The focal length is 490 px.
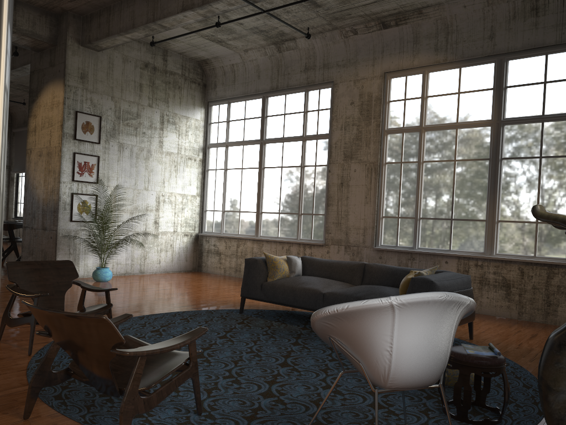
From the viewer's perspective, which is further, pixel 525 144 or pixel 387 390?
pixel 525 144

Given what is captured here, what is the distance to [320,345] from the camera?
18.0 ft

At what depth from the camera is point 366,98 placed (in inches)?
381

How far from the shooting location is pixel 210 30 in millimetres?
10183

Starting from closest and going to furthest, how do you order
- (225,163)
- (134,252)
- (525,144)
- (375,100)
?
(525,144)
(375,100)
(134,252)
(225,163)

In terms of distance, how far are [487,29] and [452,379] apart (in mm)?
6497

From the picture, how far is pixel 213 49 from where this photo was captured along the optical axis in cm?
1132

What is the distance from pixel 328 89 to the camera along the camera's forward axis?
10321mm

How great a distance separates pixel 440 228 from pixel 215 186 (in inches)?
230

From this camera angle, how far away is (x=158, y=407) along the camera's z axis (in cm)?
344

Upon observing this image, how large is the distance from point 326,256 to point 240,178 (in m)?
3.13

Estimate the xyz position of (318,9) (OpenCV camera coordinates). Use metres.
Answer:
(0.64, -3.98, 8.93)

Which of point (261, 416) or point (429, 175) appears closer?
point (261, 416)

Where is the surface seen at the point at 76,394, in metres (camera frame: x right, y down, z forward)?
(-1.52, 1.22, 3.61)

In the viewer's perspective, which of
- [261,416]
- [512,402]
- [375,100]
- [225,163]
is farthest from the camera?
[225,163]

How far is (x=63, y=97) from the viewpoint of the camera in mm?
9647

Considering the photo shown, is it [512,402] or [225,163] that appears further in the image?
[225,163]

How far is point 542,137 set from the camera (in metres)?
7.77

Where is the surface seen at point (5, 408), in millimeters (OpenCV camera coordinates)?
(-1865, 1210, 3290)

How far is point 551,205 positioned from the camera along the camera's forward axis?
767 cm

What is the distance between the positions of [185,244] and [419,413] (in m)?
9.34

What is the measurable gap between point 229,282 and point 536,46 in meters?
7.20

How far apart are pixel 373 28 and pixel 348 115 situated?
66.3 inches
